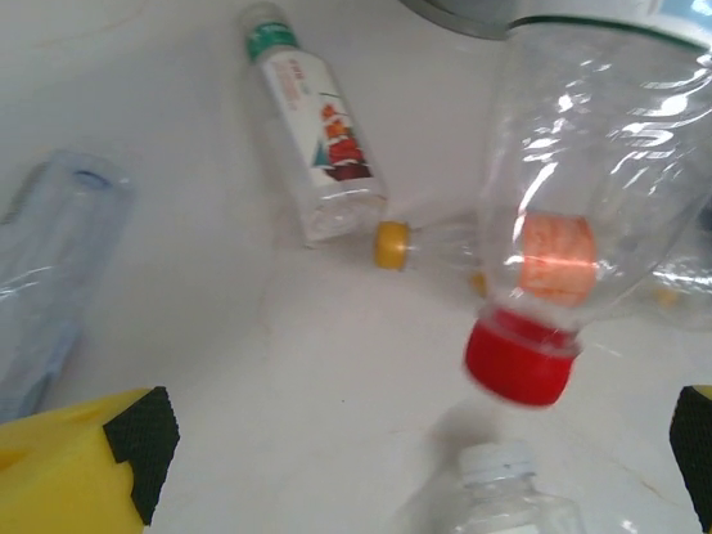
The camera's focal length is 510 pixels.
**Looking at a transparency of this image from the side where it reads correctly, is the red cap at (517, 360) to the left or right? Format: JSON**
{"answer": "right"}

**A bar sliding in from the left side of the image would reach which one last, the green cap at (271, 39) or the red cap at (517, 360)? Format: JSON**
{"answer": "the red cap"}

